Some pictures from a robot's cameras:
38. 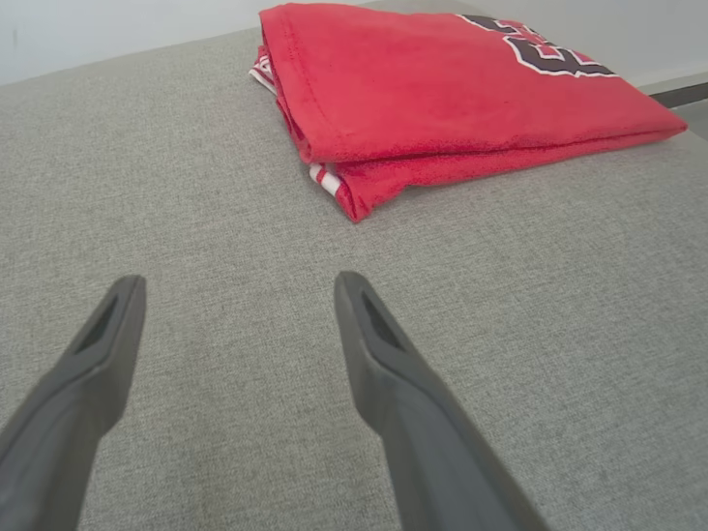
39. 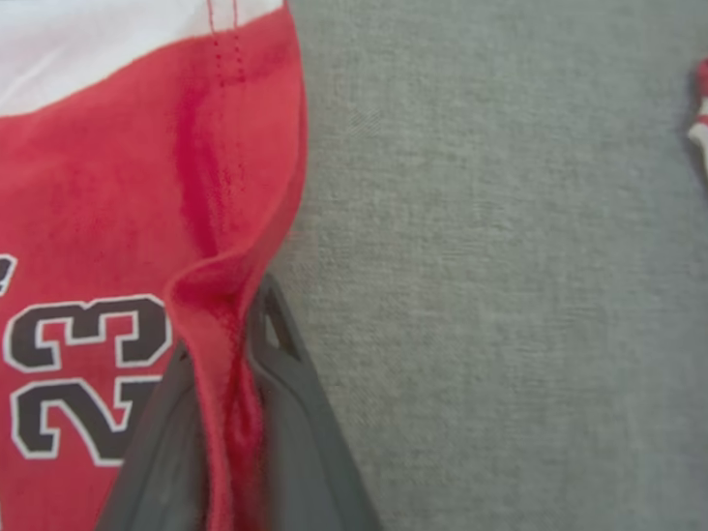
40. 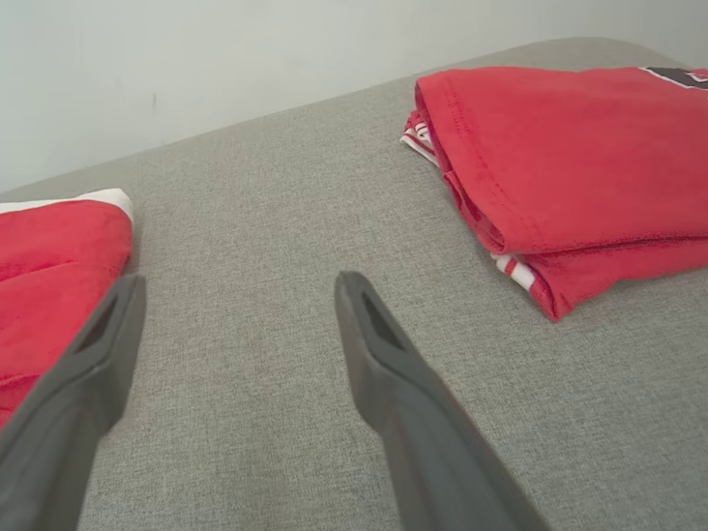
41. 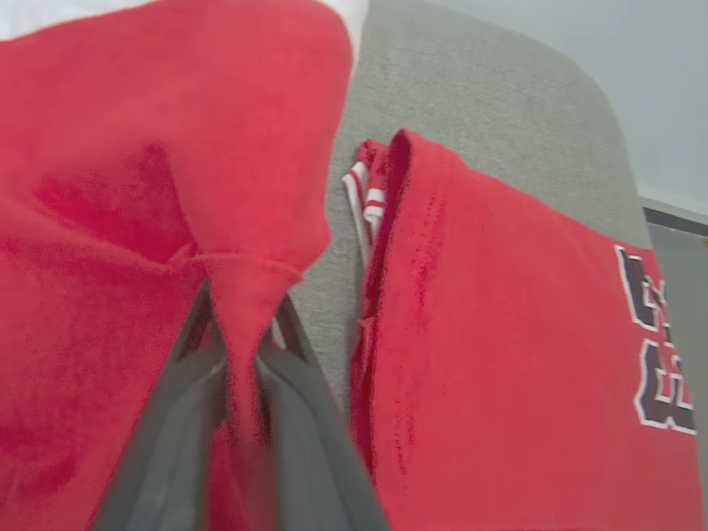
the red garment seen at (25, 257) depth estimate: 0.15 m.
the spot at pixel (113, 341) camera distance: 0.16 m.
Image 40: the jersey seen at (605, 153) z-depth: 0.26 m.
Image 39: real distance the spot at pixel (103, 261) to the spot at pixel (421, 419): 0.08 m.
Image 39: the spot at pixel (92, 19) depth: 0.11 m.
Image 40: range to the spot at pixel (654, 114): 0.28 m.
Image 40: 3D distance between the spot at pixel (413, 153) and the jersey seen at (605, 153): 0.12 m.
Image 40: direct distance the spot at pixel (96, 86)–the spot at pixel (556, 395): 0.60 m.
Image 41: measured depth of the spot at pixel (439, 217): 0.21 m.
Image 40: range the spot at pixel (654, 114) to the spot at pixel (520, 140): 0.07 m.
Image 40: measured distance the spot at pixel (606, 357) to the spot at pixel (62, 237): 0.28 m.
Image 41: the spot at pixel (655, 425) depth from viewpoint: 0.27 m.
